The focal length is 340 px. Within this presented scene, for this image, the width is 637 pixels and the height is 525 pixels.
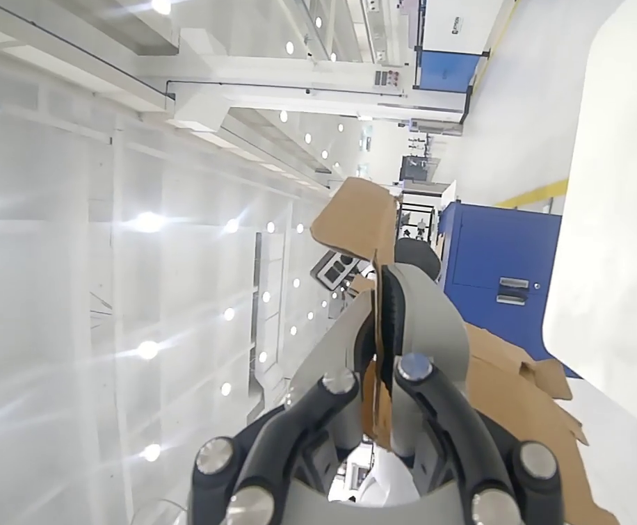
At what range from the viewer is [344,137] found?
7332 millimetres

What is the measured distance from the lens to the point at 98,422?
3.943 m

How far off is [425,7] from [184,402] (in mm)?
6277

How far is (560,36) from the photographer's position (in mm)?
2495

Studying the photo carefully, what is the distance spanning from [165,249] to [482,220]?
4.498m

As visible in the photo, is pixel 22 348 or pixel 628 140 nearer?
pixel 628 140

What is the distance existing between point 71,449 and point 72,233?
231.4cm

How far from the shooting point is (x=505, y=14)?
4152 mm

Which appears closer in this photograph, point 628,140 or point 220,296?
point 628,140

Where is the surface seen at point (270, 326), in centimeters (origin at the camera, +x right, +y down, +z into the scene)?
(-86.2, 130.0, 685.9)

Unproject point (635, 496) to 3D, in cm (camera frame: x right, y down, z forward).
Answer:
(108.2, 80.2, 89.5)

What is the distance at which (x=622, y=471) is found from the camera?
0.989 meters

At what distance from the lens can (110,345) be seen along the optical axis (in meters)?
4.132

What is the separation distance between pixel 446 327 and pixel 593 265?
53.8 centimetres

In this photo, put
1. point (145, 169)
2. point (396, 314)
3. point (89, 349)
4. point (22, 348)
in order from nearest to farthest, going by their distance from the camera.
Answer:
point (396, 314) → point (22, 348) → point (89, 349) → point (145, 169)

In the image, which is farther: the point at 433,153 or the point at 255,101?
the point at 433,153

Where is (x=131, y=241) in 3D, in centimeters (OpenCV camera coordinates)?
(-223.6, -24.3, 439.9)

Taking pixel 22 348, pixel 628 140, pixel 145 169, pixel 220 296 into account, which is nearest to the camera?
pixel 628 140

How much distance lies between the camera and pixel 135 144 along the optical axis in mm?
4442

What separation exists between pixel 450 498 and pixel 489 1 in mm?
5478

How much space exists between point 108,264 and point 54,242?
588mm

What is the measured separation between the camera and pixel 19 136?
3.426 meters

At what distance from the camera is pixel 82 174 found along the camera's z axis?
392.6 cm
